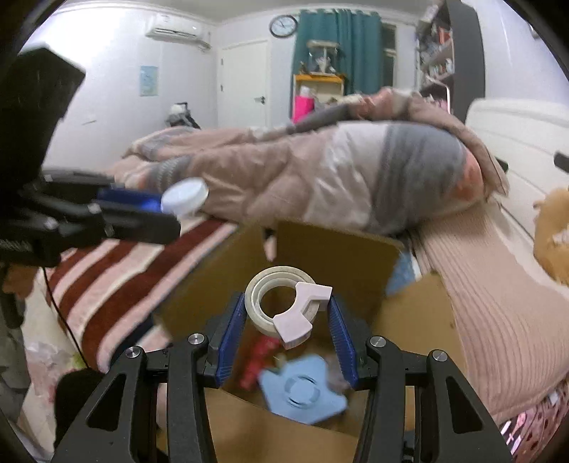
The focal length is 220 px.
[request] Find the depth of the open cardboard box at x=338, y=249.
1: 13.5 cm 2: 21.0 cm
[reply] 2: 21.0 cm
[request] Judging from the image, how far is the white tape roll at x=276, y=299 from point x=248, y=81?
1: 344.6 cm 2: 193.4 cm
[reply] 1: 344.6 cm
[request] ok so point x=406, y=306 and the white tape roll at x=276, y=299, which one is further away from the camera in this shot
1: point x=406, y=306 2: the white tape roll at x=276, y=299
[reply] 2: the white tape roll at x=276, y=299
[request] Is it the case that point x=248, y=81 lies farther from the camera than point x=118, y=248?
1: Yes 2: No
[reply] 1: Yes
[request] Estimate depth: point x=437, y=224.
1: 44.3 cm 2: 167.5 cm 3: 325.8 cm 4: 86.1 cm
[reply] 1: 44.3 cm
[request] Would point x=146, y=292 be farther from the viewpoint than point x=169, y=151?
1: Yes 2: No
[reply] 2: No
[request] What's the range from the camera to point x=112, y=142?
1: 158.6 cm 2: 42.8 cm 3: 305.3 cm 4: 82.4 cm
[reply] 1: 158.6 cm
